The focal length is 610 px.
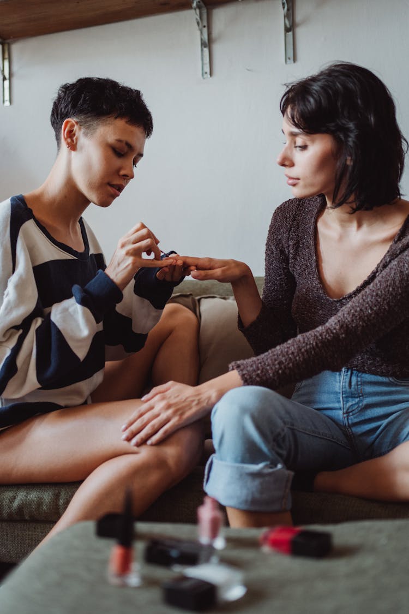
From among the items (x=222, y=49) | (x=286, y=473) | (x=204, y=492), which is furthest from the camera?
(x=222, y=49)

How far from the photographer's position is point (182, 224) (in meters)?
2.07

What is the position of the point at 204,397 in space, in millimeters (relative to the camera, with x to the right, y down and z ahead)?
(0, 163, 1105)

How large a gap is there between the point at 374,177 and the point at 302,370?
452 millimetres

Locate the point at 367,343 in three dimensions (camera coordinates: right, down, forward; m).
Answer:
(0.30, 0.07, 1.12)

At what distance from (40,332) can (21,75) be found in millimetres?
1420

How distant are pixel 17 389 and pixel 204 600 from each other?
75cm

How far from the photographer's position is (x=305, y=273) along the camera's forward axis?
53.2 inches

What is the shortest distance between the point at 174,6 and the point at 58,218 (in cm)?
105

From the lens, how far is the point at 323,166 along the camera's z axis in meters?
1.25

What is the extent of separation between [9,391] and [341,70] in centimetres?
92

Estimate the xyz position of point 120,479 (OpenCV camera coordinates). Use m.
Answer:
(-0.15, 0.30, 1.07)

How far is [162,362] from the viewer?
1.45 meters

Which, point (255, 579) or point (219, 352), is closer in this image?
point (255, 579)

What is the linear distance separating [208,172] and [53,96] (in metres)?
0.65

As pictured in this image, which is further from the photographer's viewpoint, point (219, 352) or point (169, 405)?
point (219, 352)

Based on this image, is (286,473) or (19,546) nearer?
(286,473)

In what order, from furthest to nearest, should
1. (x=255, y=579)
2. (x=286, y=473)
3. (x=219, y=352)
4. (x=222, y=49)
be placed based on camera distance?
(x=222, y=49) → (x=219, y=352) → (x=286, y=473) → (x=255, y=579)

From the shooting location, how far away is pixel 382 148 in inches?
49.2

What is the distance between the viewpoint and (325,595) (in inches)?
21.3

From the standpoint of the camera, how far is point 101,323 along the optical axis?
1319mm

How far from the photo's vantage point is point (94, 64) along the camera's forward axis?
213 centimetres

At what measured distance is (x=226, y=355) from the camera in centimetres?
157
